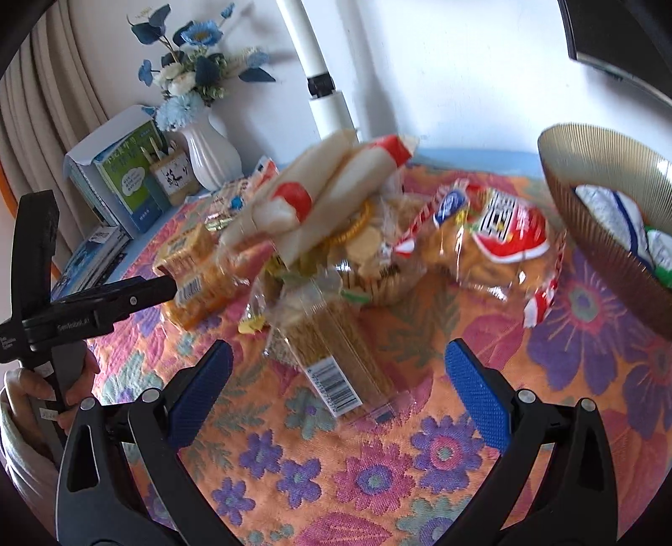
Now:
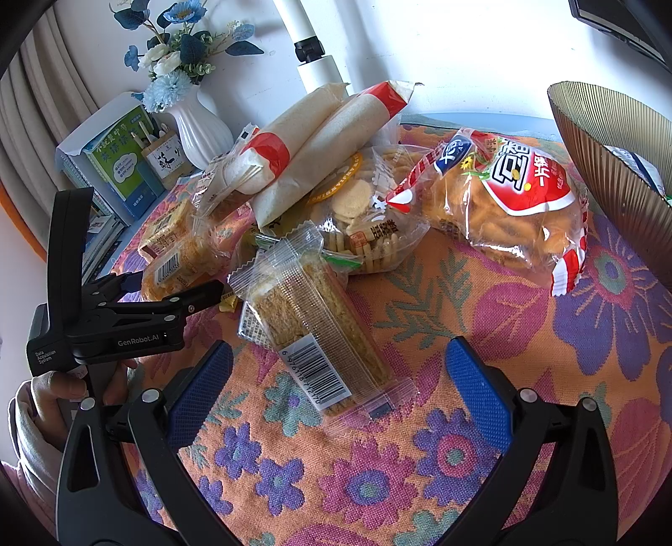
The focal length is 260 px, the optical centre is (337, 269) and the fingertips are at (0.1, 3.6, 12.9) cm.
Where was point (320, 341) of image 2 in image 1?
[339, 362]
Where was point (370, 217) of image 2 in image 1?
[378, 260]
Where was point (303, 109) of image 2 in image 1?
[322, 158]
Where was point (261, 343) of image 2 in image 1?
[284, 362]
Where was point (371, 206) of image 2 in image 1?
[380, 251]
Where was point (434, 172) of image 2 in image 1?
[433, 225]
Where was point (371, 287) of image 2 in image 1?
[377, 317]
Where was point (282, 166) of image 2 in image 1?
[305, 213]
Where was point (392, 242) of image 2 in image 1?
[395, 282]
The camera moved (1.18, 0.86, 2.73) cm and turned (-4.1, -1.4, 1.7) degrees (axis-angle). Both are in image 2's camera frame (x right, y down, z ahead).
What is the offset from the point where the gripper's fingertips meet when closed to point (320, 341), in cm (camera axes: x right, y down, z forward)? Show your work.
Same point in image 1: (339, 362)
Lens distortion: small
Corrected for the turn = (339, 362) rotated by (4.1, 1.4, -1.7) degrees = (348, 341)
Shift in x = 348 − 320 = 28 px
Pixels from centre = 348 − 337 = 11 px
Depth = (focal length × move right − pixels from centre × move ahead) / shift = (260 × 1.18 − 11 × 2.73) / 28 = (306.8 − 30.03) / 28 = 276.77 / 28 = 9.9 cm
Right of the camera = (x − centre x) × depth / focal length = (320 − 337) × 9.9 / 260 = -0.6 cm
Down from the camera = (y − centre y) × depth / focal length = (341 − 269) × 9.9 / 260 = 2.7 cm
From the fingertips = (right, down, depth) − fingertips = (-0.6, 2.7, 9.9) − (0.1, 3.6, 12.9) = (-0.7, -0.9, -3.0) cm
Between the fingers? maybe
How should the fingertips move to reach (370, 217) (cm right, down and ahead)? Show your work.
Same point in image 1: (378, 260)
Lens distortion: small
Corrected for the turn = (378, 260) rotated by (4.1, 1.4, -1.7) degrees = (384, 240)
Shift in y = 240 − 217 = 23 px
Pixels from centre = 240 − 269 = -29 px
Depth = (focal length × move down − pixels from centre × move ahead) / shift = (260 × 0.86 − (-29) × 2.73) / 23 = (223.6 − (-79.17)) / 23 = 302.77 / 23 = 13.2 cm
Right of the camera = (x − centre x) × depth / focal length = (370 − 337) × 13.2 / 260 = 1.7 cm
Down from the camera = (y − centre y) × depth / focal length = (217 − 269) × 13.2 / 260 = -2.6 cm
From the fingertips = (right, down, depth) − fingertips = (1.7, -2.6, 13.2) − (0.1, 3.6, 12.9) = (1.6, -6.2, 0.3) cm
Between the fingers? no
